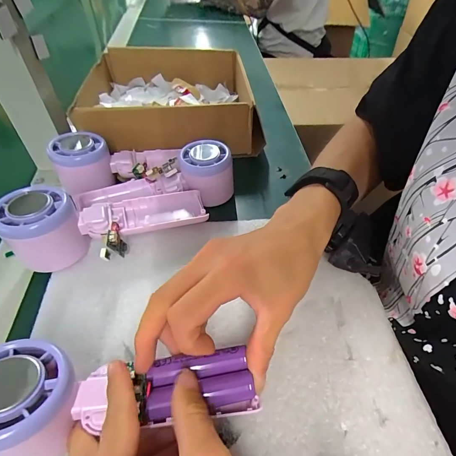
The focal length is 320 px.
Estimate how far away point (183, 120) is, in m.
0.41
